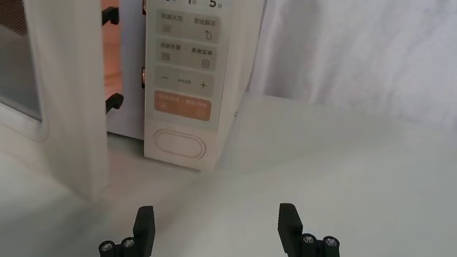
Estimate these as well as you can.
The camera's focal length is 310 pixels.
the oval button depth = 33.7 centimeters
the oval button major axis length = 5.7 centimeters
